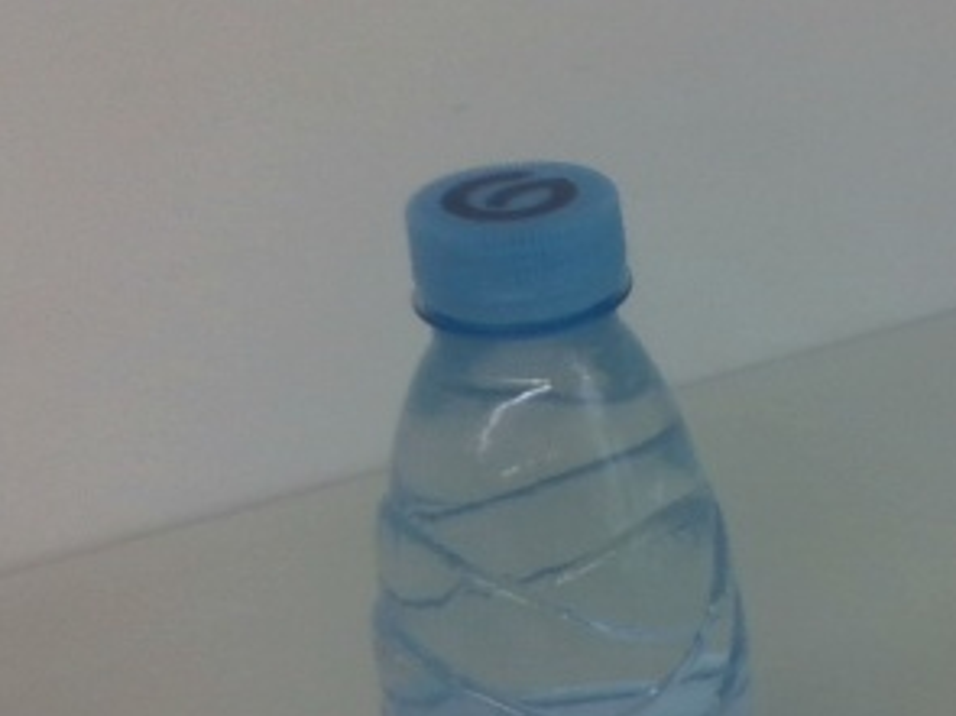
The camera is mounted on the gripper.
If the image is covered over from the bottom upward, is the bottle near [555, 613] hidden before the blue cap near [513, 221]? yes
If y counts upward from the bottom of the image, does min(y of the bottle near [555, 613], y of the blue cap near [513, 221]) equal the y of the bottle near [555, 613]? yes
